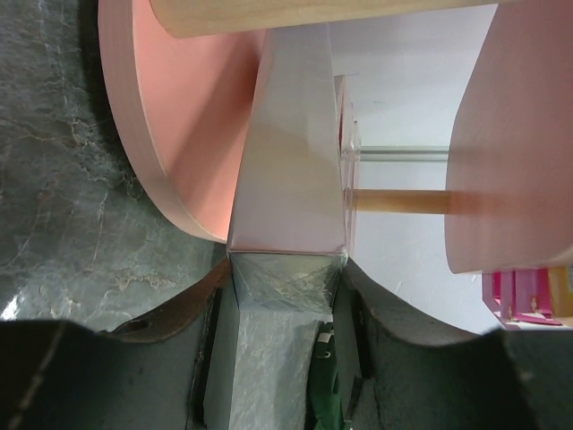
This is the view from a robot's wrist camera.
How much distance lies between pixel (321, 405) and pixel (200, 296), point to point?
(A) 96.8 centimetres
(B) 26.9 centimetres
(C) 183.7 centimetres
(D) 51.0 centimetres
(D)

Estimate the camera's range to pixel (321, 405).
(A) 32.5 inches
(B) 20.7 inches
(B)

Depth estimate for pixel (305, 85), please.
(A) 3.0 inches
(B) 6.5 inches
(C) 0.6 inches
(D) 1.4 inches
(B)

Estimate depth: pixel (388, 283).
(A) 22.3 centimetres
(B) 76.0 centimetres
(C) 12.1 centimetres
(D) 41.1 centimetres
(B)

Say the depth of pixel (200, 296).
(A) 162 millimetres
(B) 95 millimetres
(B)

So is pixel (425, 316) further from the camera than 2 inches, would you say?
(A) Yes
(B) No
(A)

